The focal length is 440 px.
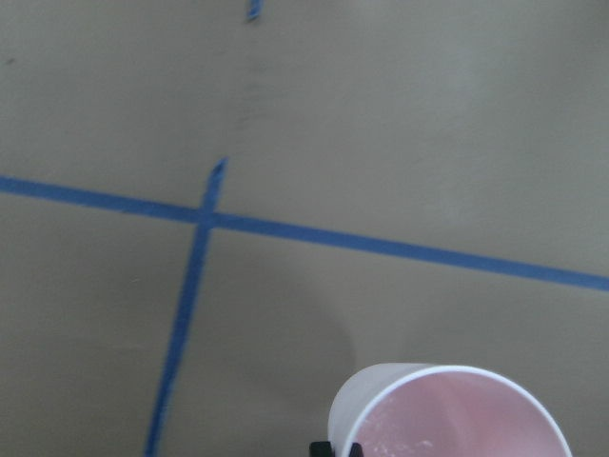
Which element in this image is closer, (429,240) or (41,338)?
(41,338)

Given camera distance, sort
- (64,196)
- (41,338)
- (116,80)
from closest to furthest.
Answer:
(41,338)
(64,196)
(116,80)

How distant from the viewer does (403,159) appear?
0.998ft

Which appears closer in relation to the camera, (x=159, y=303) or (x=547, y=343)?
(x=159, y=303)

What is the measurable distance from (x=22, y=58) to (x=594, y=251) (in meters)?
0.41

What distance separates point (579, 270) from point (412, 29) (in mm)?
209

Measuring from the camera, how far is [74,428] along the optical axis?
0.24m

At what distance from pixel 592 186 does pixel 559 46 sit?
4.59 inches

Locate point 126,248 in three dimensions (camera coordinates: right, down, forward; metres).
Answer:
(-0.107, 0.010, 0.265)

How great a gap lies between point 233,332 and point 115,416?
0.08m

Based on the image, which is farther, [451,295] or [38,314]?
[451,295]

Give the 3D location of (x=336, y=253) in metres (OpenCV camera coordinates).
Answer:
(0.020, 0.014, 0.282)

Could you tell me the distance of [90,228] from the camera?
0.27 metres

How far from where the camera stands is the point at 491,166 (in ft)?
1.02

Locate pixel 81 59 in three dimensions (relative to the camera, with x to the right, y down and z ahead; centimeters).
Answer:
(-14.7, -11.3, 29.0)

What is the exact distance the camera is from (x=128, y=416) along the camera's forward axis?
244mm

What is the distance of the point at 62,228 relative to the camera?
0.26 m

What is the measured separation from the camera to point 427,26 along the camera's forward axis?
33.4cm

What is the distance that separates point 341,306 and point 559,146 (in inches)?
8.00

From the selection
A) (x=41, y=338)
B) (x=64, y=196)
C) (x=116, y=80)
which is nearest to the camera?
(x=41, y=338)

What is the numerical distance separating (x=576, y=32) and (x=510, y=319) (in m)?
0.24

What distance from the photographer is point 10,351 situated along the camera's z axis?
244 mm

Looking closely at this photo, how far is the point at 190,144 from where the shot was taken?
0.29 metres
